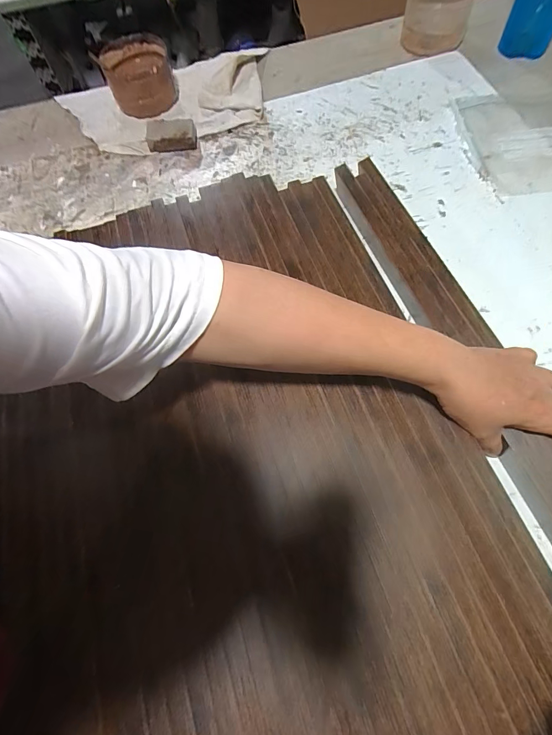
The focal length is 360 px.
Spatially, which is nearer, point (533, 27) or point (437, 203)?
point (437, 203)

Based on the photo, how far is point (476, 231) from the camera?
463mm

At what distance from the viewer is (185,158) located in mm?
558

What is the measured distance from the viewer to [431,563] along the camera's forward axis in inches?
10.82

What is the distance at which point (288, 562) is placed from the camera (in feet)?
0.920

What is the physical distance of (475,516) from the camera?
11.28 inches

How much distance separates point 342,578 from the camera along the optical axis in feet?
0.893

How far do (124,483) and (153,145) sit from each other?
0.509 m

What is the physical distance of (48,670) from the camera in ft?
0.852

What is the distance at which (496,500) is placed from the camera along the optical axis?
0.955 feet

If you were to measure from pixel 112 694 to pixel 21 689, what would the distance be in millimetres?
65

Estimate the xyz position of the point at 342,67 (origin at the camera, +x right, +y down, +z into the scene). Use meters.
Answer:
(0.116, -0.525, 0.642)

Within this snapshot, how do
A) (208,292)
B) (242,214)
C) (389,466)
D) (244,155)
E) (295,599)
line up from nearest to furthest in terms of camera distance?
(208,292) < (295,599) < (389,466) < (242,214) < (244,155)

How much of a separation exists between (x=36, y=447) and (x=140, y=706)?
21.8 centimetres

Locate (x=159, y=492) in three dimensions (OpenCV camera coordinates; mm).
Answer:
(-102, 109, 317)

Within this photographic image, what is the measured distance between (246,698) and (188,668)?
44 millimetres

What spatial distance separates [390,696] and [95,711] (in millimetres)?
200

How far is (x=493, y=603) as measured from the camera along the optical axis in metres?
0.263

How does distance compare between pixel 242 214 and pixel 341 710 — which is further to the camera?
pixel 242 214

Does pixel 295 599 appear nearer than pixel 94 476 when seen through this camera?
Yes

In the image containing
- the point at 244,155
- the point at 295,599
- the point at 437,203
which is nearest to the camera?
the point at 295,599

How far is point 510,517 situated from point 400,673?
0.457 feet

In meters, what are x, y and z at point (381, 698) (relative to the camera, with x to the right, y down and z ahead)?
(0.071, 0.222, 0.244)
